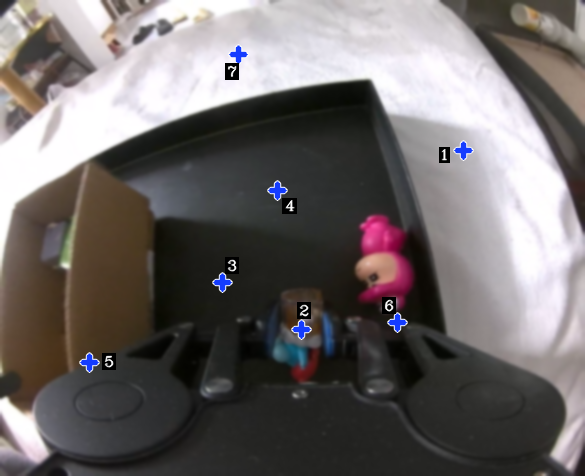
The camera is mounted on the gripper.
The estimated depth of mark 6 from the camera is 17.6 cm.
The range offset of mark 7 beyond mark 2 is 19.0 cm.
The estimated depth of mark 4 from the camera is 21.9 cm.
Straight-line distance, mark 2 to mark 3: 10.2 cm.
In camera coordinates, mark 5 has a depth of 11.3 cm.
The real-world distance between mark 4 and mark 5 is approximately 18.8 cm.
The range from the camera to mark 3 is 20.2 cm.
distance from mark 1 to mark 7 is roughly 31.3 cm
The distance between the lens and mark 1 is 21.0 cm.
